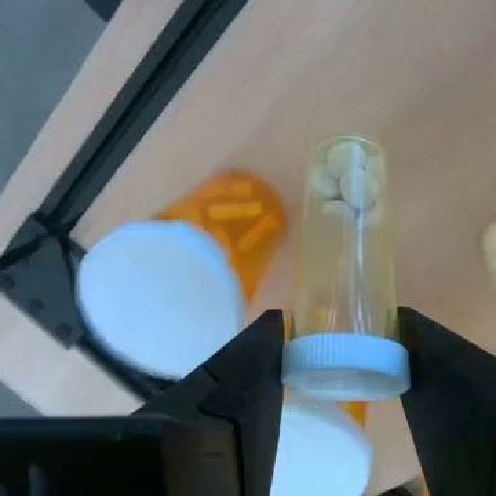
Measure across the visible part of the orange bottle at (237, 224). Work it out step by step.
Real size ≈ 3.8 cm
Opposite edges: (198, 187), (272, 257)
Apparent size = √((272 - 198)² + (257 - 187)²) = 102 px
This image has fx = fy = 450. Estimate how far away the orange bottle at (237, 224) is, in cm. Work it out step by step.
Depth = focal length × real size / apparent size = 450 × 3.8 / 102 = 16.8 cm
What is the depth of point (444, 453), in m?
0.077
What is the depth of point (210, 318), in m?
0.111
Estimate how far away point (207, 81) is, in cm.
15.5
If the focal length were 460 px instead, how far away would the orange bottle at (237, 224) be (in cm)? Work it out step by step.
Depth = focal length × real size / apparent size = 460 × 3.8 / 102 = 17.1 cm
